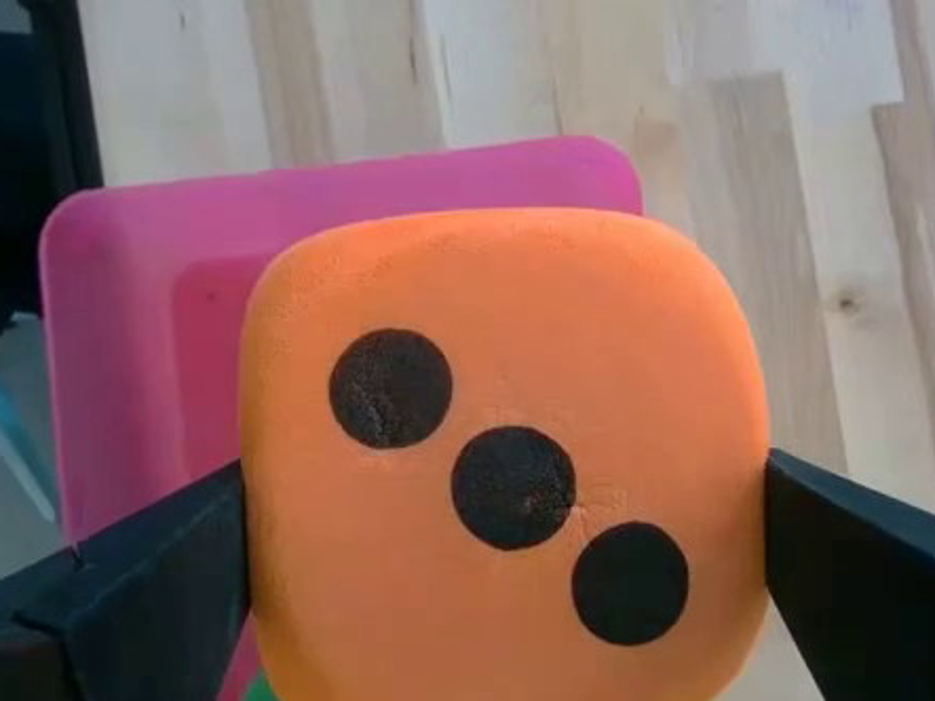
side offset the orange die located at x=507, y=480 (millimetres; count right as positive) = -4
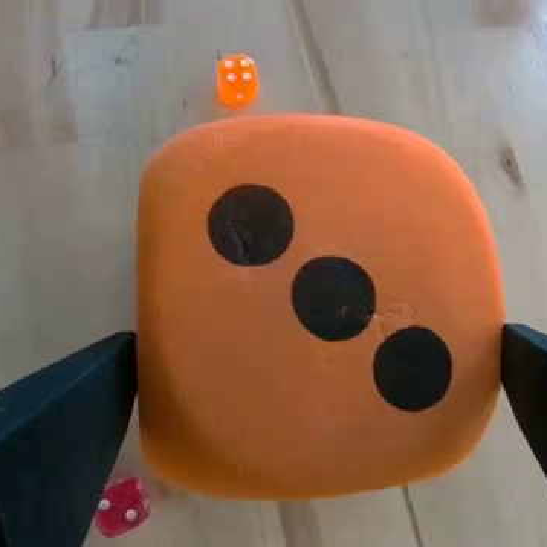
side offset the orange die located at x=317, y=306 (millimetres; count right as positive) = -4
